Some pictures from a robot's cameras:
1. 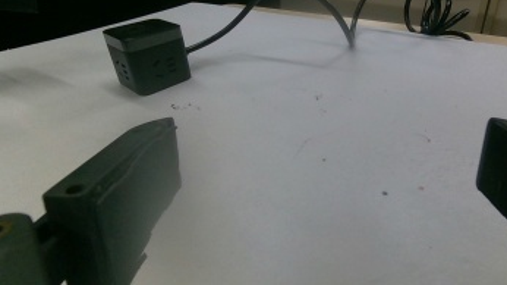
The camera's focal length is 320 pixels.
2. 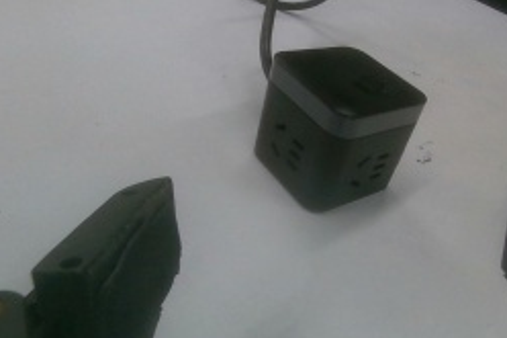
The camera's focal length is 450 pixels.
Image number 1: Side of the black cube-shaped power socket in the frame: left.
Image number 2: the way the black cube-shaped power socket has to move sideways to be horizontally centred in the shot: left.
